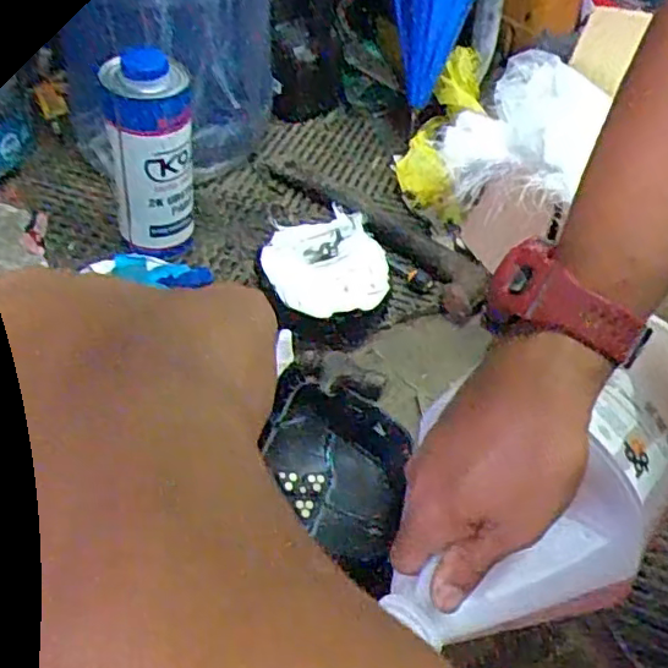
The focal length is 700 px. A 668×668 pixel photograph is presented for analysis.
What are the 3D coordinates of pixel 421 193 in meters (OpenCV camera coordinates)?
(0.108, -0.173, 0.861)

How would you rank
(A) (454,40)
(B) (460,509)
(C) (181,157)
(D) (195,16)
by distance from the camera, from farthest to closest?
(A) (454,40) → (D) (195,16) → (C) (181,157) → (B) (460,509)

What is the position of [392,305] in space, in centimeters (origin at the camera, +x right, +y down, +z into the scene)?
(6.3, -3.1, 75.4)

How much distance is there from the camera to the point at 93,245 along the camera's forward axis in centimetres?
78.6

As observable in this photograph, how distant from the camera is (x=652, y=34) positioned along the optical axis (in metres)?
0.307

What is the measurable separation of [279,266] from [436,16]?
1.357ft

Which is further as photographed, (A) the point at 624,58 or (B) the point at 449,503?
(A) the point at 624,58

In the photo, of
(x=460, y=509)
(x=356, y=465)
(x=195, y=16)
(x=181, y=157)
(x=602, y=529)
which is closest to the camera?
(x=460, y=509)

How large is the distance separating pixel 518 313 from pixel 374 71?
762mm

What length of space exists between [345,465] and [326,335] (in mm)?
146

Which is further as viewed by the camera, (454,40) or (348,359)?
(454,40)

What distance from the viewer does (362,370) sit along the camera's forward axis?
68.5 cm

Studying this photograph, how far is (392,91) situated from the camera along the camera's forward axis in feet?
3.285

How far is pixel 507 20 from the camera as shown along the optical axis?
41.22 inches

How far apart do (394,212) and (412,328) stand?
0.178 meters

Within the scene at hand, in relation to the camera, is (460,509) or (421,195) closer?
(460,509)

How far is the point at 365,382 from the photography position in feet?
2.227

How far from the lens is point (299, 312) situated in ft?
2.200

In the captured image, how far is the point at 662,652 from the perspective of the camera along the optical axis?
53.1 centimetres

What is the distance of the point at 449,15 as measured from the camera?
0.891 m

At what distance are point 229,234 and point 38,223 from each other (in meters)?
0.217

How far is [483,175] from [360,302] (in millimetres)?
192

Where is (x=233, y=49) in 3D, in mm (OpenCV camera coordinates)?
(-126, -355, 870)
